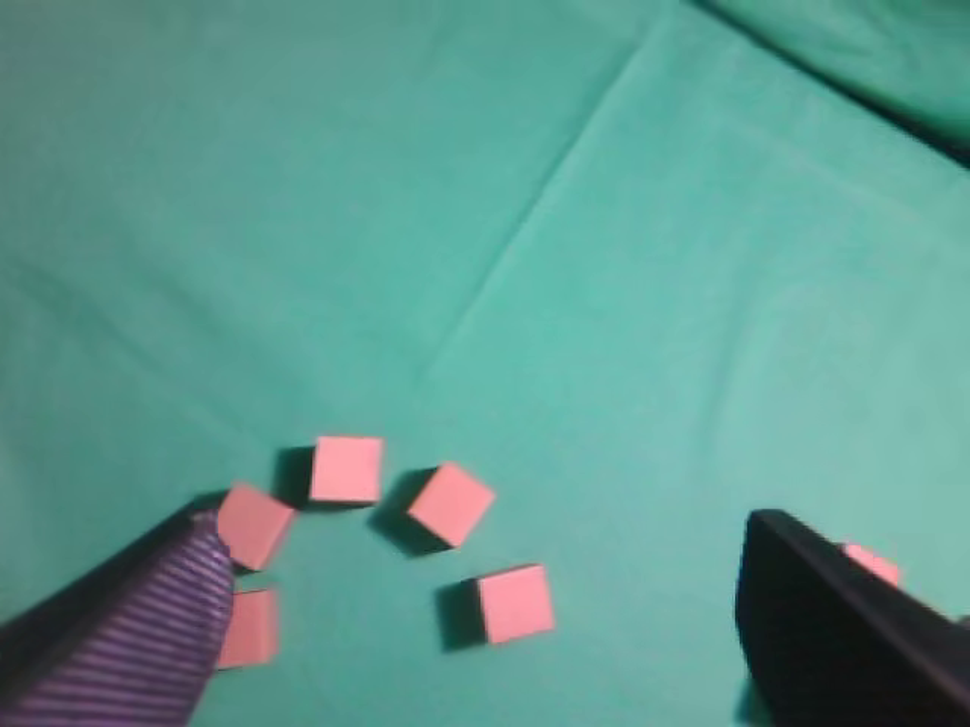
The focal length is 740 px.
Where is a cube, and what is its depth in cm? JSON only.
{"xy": [452, 500], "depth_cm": 34.8}
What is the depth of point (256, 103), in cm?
42.6
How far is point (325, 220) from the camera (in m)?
0.410
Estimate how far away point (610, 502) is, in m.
0.387
